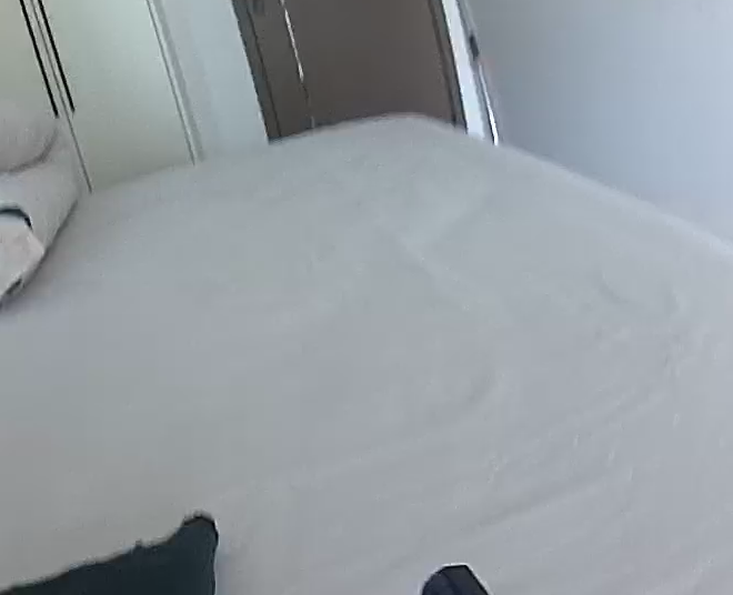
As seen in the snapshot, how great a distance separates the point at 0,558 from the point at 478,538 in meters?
0.32

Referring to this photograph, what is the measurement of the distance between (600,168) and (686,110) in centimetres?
49.1

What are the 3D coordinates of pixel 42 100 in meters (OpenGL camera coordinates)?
(-1.120, 0.751, -2.221)

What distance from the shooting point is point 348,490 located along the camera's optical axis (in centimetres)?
42.7

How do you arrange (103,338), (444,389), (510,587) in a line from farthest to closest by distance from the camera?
1. (103,338)
2. (444,389)
3. (510,587)

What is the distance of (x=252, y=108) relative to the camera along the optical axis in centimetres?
280.2

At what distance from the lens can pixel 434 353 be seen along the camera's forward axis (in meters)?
0.57

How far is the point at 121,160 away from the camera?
238.2 cm

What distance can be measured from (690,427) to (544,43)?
6.184 ft

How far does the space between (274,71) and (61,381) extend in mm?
2366

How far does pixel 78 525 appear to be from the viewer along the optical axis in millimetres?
427

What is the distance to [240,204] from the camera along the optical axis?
114.9cm

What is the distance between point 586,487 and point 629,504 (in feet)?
0.10

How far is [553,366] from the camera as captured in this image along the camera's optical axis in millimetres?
534

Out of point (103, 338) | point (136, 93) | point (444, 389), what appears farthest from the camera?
point (136, 93)

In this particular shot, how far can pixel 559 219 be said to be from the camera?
0.86m

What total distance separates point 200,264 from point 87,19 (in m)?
1.75

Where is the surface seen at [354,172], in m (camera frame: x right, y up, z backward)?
(-0.015, 0.220, -1.205)

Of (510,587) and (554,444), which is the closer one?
(510,587)

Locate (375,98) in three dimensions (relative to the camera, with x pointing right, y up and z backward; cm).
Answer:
(7.1, 84.6, -286.1)

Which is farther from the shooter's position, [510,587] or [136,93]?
[136,93]

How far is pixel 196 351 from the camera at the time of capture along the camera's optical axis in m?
0.66

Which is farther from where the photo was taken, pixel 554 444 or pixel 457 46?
pixel 457 46
